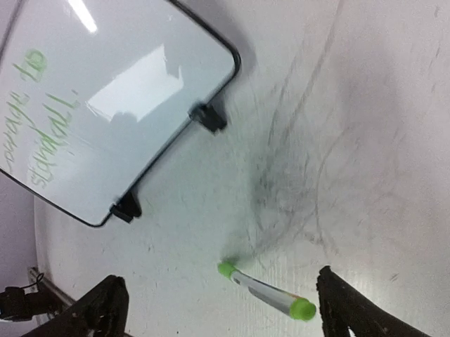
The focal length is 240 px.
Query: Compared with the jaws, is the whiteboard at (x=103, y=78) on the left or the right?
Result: Left
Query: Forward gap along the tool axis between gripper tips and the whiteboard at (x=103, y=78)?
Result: 0.138 meters
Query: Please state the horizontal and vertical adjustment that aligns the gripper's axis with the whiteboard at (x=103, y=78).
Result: 0.102 meters left / 0.077 meters up
